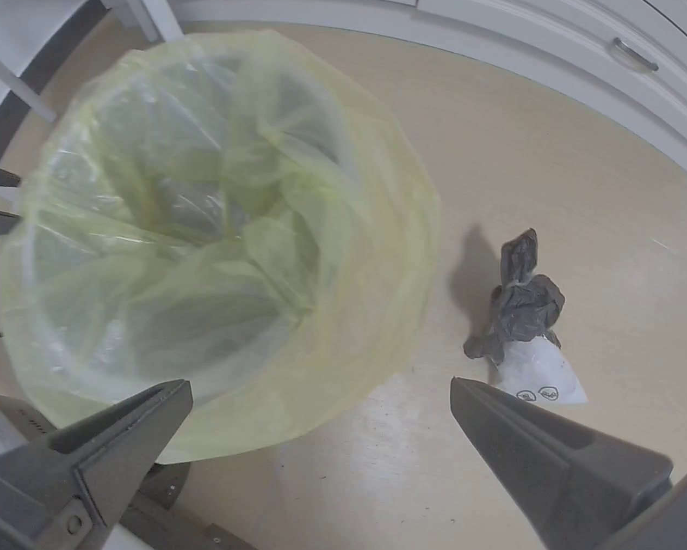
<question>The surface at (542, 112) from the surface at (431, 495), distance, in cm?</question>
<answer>64.7 cm</answer>
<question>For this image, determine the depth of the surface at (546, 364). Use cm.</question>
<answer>28.1 cm</answer>
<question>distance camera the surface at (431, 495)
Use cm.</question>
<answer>31.4 cm</answer>
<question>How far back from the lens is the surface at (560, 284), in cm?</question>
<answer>36.7 cm</answer>
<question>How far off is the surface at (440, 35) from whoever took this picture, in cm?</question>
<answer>41.3 cm</answer>
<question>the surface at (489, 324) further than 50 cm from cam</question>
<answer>no</answer>
